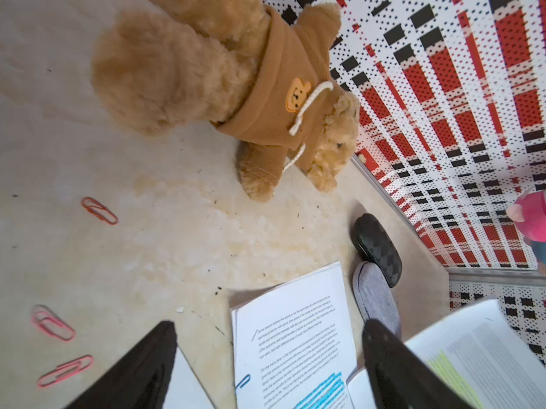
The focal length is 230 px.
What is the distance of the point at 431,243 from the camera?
2.341 feet

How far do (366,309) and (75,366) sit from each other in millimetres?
365

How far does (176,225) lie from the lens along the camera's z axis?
0.22 meters

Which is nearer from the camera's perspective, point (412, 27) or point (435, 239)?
point (412, 27)

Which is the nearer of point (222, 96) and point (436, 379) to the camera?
point (436, 379)

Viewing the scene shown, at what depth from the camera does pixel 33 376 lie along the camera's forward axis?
14.5 cm

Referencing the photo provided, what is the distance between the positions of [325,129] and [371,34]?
0.18 m

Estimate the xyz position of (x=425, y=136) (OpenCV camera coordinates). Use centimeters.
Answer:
(28.8, -12.1, 43.9)

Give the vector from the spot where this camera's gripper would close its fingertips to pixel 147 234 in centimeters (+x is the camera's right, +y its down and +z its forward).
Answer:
(-10.9, -2.5, 10.5)

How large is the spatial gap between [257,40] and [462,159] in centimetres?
46.2

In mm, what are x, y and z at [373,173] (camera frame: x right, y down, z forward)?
(239, -69, 554)

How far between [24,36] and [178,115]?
0.15 meters

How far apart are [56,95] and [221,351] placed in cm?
25.2

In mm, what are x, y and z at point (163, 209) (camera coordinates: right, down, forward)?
(-103, 4, 213)

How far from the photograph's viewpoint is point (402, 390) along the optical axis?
0.07m

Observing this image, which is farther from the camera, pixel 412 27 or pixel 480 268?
pixel 480 268

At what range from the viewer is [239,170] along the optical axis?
27.2 centimetres

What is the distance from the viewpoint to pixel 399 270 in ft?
1.46

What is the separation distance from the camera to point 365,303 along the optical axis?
1.218 feet

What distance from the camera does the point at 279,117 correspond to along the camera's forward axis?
9.20 inches

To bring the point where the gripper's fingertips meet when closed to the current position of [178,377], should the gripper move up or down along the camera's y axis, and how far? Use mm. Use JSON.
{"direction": "down", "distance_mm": 91}

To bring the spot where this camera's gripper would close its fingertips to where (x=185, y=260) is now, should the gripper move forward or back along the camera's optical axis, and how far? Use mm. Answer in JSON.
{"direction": "forward", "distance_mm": 123}

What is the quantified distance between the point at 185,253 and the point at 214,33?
18.3cm

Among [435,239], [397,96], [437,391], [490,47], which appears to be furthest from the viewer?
[435,239]

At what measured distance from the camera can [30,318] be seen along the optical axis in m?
0.15

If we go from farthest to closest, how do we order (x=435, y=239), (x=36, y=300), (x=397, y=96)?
1. (x=435, y=239)
2. (x=397, y=96)
3. (x=36, y=300)

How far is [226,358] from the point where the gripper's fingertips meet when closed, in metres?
0.17
